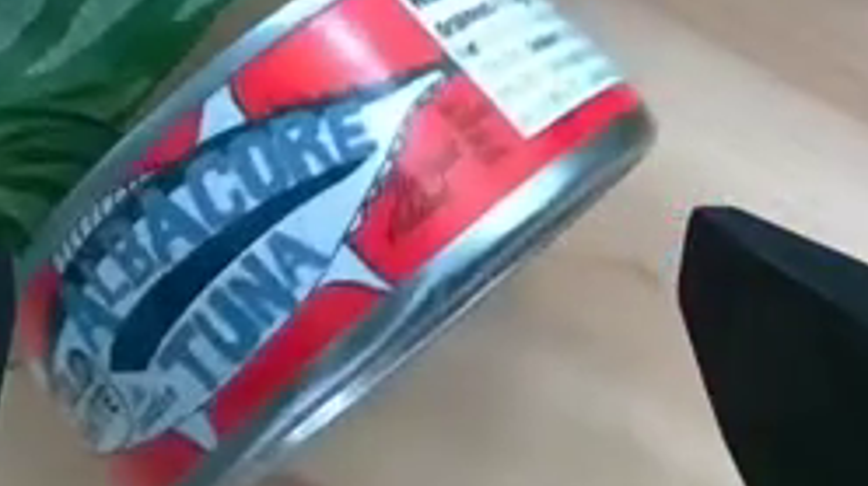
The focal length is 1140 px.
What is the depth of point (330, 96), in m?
0.118
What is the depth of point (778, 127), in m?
0.187
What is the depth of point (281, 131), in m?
0.117
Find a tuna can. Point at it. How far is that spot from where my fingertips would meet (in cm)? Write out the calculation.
Where the fingertips would meet: pixel (379, 286), depth ≈ 10.9 cm
Tuna can: pixel (344, 222), depth ≈ 11.4 cm
Forward = object depth - fingertip depth = 11.4 - 10.9 = 0.5 cm
Right of the fingertips ≈ -0.3 cm
Down from the fingertips ≈ -0.6 cm
Total distance = √(forward² + right² + down²) = √(0.5² + (-0.3)² + (-0.6)²) = 0.8 cm
